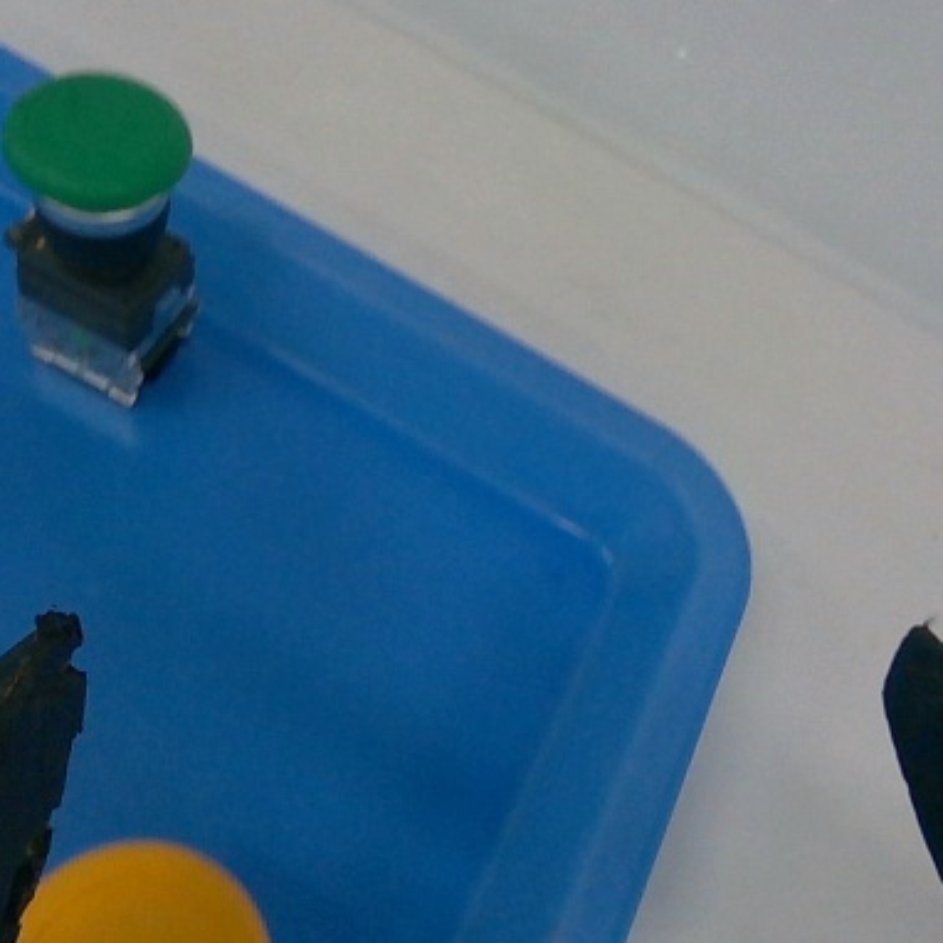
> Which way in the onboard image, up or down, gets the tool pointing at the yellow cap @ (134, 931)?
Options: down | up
down
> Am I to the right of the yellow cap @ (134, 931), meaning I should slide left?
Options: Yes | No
Yes
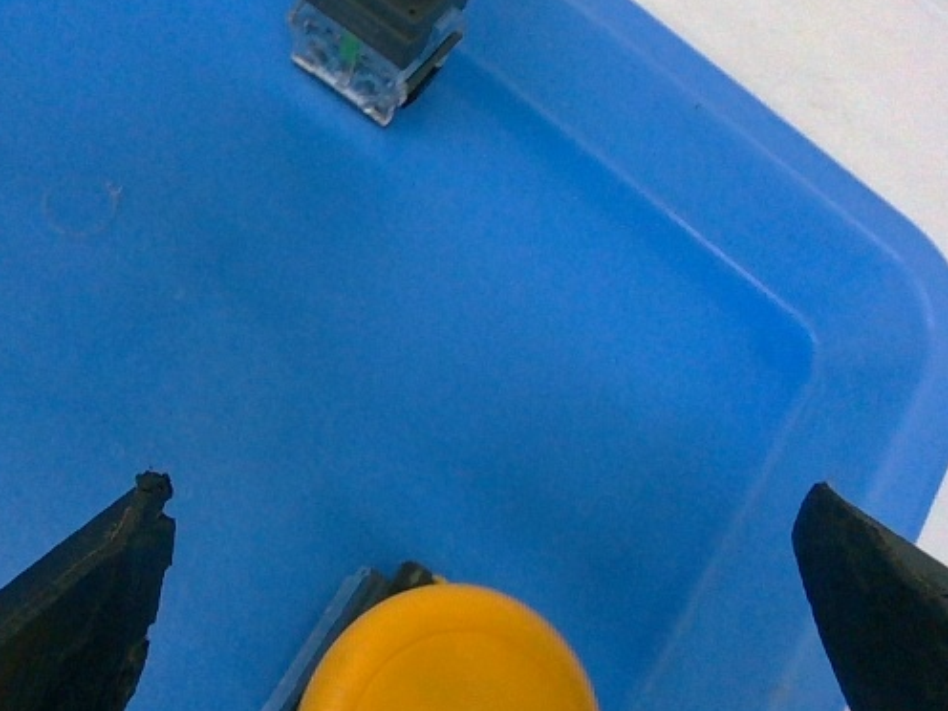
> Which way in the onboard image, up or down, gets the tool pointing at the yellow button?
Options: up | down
down
